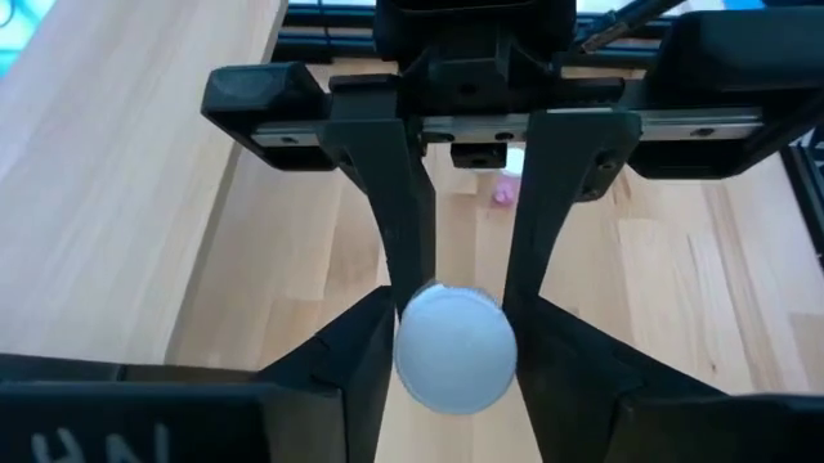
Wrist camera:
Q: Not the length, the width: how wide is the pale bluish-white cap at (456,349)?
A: 2.5 centimeters
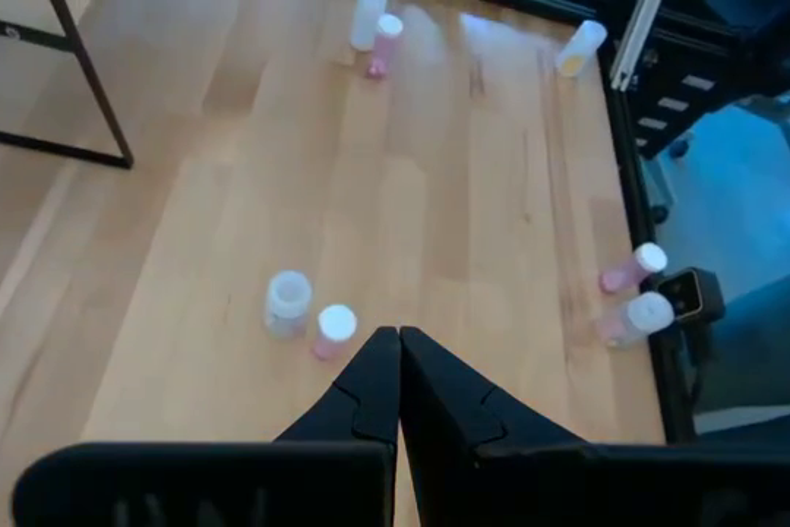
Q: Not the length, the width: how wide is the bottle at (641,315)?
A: 3.4 centimeters
